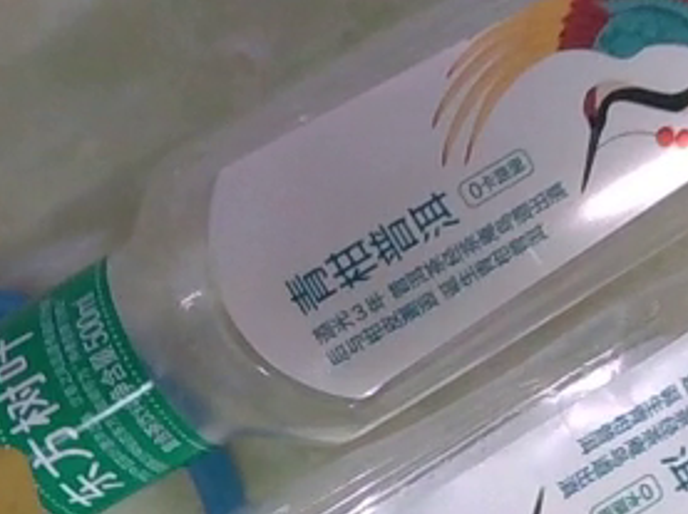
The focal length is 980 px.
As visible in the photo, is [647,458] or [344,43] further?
[344,43]

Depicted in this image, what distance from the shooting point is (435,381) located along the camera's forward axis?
0.171m

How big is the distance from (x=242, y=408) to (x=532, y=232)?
0.189ft

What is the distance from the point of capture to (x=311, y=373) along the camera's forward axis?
0.164 m

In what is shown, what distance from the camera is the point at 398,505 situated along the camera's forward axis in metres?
0.164

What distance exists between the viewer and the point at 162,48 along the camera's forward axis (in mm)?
224

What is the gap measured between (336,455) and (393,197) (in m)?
0.082

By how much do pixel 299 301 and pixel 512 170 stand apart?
4.0 centimetres

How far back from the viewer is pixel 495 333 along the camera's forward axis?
0.168 metres

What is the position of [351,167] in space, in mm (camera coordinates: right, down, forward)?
(1, -15, 160)

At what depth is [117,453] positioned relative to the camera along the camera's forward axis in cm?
17.8

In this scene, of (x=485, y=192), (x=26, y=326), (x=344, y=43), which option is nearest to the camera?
(x=485, y=192)

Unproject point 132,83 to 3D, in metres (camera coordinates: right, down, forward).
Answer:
(-0.046, -0.039, 0.224)

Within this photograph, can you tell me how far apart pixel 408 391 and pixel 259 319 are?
2.8cm

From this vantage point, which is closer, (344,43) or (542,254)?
(542,254)

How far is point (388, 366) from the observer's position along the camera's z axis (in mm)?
164

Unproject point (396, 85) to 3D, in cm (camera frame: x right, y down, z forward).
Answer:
(0.9, -2.8, 16.0)

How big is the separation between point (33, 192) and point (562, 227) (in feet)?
0.402

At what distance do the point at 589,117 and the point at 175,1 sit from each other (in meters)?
0.109

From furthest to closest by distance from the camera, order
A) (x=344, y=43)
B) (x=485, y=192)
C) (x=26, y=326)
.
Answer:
(x=344, y=43) > (x=26, y=326) > (x=485, y=192)

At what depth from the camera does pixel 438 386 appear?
0.173 m

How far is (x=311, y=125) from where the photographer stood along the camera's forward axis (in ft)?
0.530

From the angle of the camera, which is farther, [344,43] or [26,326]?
[344,43]
